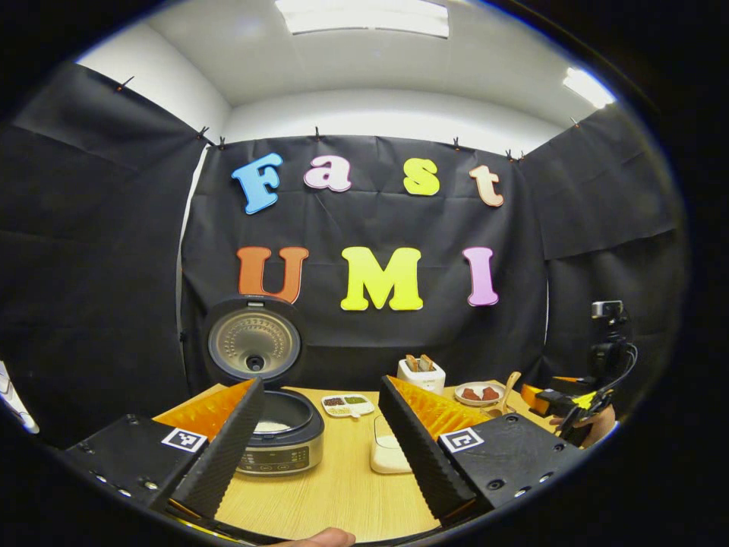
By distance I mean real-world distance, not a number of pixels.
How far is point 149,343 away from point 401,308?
40.37 inches

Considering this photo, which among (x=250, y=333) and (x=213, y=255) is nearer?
(x=250, y=333)

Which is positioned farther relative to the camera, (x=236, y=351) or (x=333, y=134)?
(x=333, y=134)

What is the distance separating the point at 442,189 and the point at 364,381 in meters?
0.99

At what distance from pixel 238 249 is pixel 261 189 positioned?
0.33m

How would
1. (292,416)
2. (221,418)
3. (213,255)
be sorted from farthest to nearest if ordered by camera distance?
(213,255) > (292,416) > (221,418)

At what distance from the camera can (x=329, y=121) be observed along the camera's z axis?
1.11 meters

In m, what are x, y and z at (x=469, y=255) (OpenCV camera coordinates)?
(0.451, -0.085, 0.962)

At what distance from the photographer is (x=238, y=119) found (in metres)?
1.08

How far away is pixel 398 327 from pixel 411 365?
273 millimetres

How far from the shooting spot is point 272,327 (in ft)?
1.41

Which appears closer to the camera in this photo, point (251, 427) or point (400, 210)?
point (251, 427)

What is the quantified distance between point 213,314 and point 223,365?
134 millimetres

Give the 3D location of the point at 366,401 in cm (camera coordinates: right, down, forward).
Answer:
(2.0, 46.1, 67.4)

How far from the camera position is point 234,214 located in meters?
0.92

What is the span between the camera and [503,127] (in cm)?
119.3

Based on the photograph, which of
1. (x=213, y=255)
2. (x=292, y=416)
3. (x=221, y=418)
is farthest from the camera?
(x=213, y=255)

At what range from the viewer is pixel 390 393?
12.5cm

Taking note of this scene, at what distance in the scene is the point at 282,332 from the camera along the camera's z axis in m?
0.44

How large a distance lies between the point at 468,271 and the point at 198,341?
119.1 centimetres

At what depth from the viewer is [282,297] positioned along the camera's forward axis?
0.89 metres

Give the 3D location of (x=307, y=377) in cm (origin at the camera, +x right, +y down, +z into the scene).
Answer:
(-21.0, 45.7, 83.8)

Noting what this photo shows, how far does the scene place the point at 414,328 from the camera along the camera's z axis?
3.006ft
